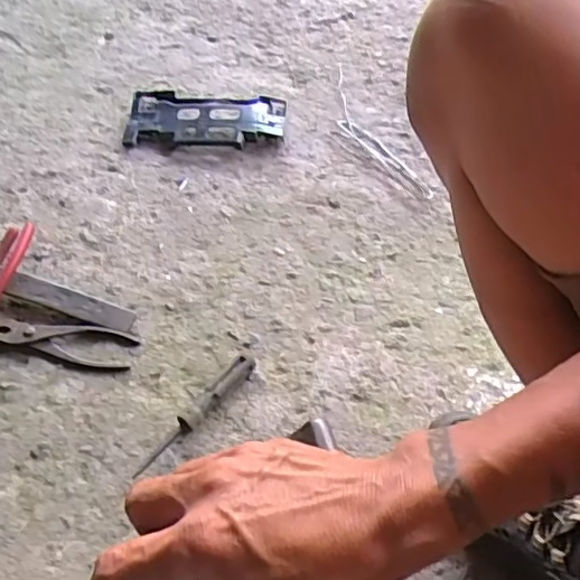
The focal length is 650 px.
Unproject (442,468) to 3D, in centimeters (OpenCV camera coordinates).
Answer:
(6.2, 7.2, 25.8)

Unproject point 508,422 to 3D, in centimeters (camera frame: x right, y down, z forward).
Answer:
(8.9, 5.4, 25.9)

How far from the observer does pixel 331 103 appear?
0.90 metres

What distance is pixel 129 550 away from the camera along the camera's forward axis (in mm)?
272

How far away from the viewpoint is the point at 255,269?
71.9 cm

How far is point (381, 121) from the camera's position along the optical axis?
2.860ft

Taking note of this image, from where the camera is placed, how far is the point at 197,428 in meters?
0.60

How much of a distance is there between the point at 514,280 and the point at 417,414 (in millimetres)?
303

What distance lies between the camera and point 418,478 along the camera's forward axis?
260 millimetres

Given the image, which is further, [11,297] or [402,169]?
[402,169]

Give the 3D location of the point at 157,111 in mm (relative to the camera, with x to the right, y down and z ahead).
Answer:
(-173, -233, 855)

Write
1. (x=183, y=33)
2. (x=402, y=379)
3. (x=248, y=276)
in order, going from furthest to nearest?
(x=183, y=33) → (x=248, y=276) → (x=402, y=379)

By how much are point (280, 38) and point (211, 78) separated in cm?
14.7

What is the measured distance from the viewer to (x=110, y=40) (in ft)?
3.29

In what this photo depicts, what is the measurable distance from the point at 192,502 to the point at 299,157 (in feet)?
2.00

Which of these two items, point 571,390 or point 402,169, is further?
point 402,169

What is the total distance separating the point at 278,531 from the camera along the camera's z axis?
0.26 metres

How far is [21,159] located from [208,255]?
30.2 centimetres

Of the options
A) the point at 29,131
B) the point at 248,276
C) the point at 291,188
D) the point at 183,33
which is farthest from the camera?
the point at 183,33

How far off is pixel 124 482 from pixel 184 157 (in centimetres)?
42.6

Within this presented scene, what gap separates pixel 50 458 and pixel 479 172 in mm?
461

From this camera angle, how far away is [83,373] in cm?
64.0

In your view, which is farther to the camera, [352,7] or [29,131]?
[352,7]
